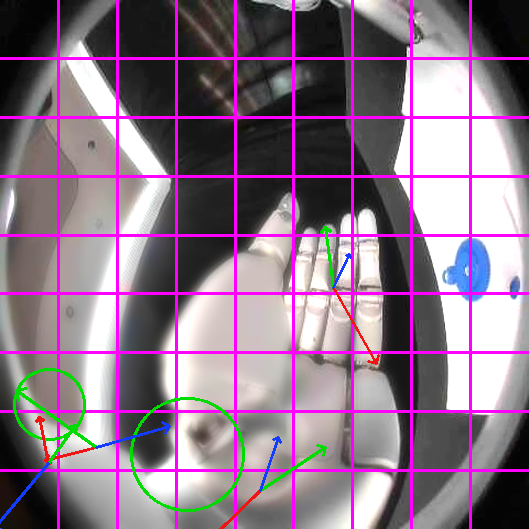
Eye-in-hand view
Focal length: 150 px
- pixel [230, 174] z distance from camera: 1097 millimeters.
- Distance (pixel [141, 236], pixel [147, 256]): 238 millimeters.
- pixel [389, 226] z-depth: 557 millimeters.
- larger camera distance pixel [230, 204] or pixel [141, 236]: Pixel [141, 236].
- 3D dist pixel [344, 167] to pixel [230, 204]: 767 millimeters.
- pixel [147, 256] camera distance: 1169 millimeters.
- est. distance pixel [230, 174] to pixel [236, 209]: 346 millimeters.
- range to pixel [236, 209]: 930 millimeters.
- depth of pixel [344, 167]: 764 millimeters.
